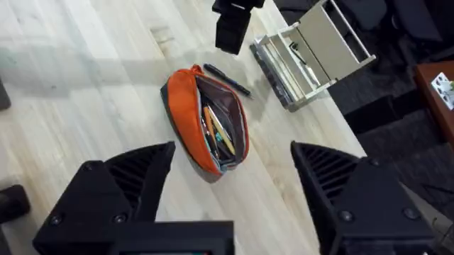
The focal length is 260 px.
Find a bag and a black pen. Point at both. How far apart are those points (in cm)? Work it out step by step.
Bag: pixel (203, 107), depth ≈ 53.0 cm
Black pen: pixel (210, 67), depth ≈ 60.4 cm
Offset in the image plane ≈ 9.7 cm
Depth offset = 60.4 - 53.0 = 7.4 cm
Straight-line distance = sqrt(offset in the image plane^2 + depth offset^2) = sqrt(9.7^2 + 7.4^2) = 12.2 cm
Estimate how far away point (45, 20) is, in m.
0.500
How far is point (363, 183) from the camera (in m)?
0.121
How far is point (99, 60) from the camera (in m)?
0.517
